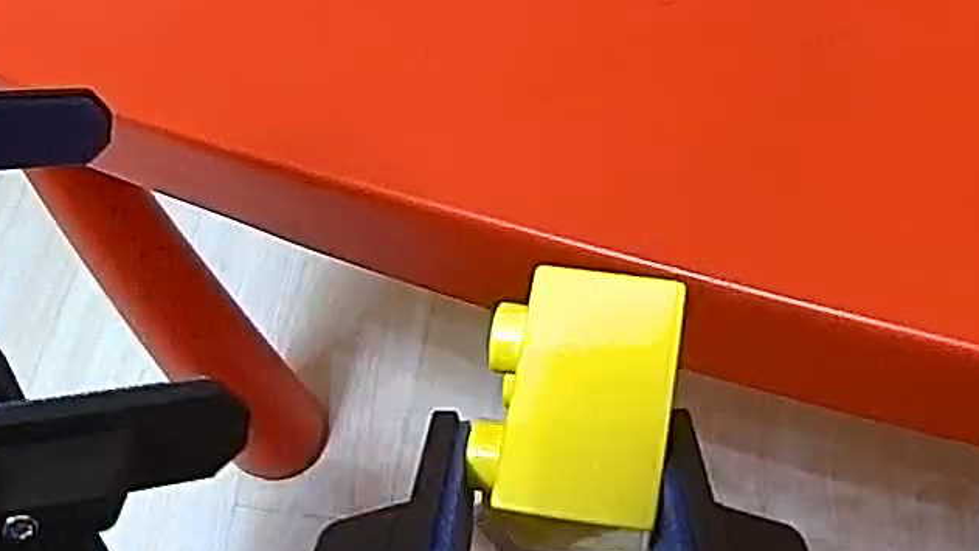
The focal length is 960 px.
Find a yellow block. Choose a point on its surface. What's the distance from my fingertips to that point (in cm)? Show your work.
Where the fingertips would meet: pixel (560, 471), depth ≈ 12.9 cm
Yellow block: pixel (593, 415), depth ≈ 11.2 cm
Forward = object depth − fingertip depth = 11.2 − 12.9 = -1.7 cm
Right of the fingertips ≈ 0.4 cm
Down from the fingertips ≈ -1.2 cm
Distance = √(forward² + right² + down²) = √((-1.7)² + 0.4² + (-1.2)²) = 2.1 cm
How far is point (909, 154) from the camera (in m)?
0.255
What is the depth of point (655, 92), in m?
0.282
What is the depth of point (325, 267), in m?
0.859
